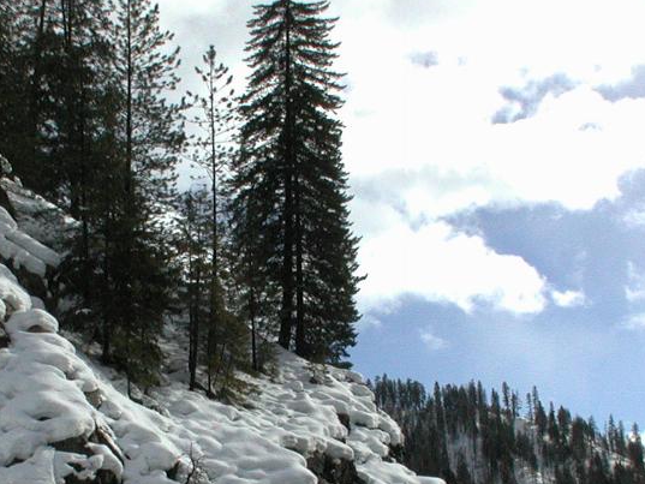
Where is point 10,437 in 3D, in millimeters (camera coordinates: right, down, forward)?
(-6403, 3990, 17216)

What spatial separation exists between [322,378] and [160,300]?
28.8 feet

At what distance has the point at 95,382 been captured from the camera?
2003 cm

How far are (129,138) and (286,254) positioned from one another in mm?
9073

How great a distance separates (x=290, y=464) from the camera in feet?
74.3

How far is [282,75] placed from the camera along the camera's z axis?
120ft

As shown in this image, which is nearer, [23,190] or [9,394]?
[9,394]

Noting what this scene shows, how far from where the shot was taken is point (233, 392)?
27.5m

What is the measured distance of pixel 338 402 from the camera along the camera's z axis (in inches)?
1163

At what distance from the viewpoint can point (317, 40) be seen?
121 feet

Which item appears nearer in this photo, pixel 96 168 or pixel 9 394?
pixel 9 394

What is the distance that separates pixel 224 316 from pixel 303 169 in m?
9.60

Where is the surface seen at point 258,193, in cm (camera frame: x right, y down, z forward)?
(-258, -181, 3505)

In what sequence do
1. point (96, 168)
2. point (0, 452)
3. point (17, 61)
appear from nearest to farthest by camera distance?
point (0, 452), point (96, 168), point (17, 61)

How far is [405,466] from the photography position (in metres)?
29.1

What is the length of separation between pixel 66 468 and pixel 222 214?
1581 centimetres

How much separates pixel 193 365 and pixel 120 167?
21.4 ft

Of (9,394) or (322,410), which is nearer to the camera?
(9,394)

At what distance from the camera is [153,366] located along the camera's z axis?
25.3 m

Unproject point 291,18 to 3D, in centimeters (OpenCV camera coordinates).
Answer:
(-140, -896, 3734)

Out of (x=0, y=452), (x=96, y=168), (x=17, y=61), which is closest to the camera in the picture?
(x=0, y=452)

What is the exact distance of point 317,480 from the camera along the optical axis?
74.9 ft

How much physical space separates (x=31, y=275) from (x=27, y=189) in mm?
8646
